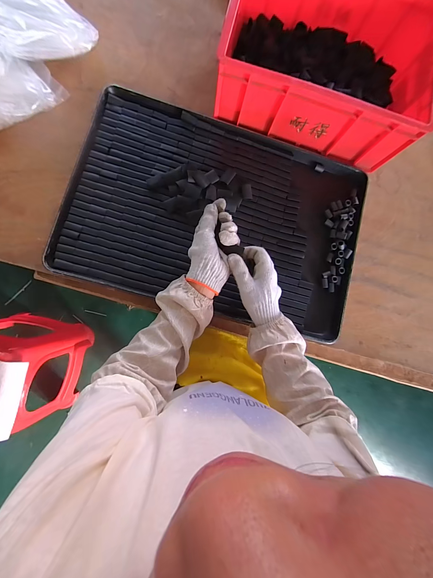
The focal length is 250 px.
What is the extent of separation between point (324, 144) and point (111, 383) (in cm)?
62.1

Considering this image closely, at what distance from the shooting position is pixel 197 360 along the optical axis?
18.61 inches

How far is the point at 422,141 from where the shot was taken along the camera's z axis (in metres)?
0.62

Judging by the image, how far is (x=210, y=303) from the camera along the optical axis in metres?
0.41

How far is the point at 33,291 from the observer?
1.18 m

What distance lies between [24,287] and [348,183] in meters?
1.40

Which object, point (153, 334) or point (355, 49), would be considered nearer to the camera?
point (153, 334)

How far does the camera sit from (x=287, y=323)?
0.40 metres

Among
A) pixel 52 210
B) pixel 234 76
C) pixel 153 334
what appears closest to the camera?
pixel 153 334

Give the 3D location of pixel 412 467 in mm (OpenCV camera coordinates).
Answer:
(1112, 1009, 1389)

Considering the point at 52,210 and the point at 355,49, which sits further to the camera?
the point at 355,49

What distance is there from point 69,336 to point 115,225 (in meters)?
0.81

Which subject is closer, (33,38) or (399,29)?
(33,38)

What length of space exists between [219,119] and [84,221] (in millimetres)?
360

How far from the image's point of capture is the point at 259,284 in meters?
0.39

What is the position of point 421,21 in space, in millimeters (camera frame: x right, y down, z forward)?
(461, -601, 552)

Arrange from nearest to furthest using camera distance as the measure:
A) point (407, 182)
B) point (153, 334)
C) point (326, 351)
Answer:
1. point (153, 334)
2. point (326, 351)
3. point (407, 182)

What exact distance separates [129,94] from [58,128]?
0.541 ft

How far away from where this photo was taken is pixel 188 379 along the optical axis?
440mm

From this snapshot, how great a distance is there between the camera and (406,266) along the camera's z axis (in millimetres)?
598

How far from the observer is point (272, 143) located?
54.7 centimetres

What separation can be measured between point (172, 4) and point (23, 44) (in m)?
0.36

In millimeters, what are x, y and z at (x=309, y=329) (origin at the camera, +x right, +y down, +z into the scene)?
(195, 84, 516)
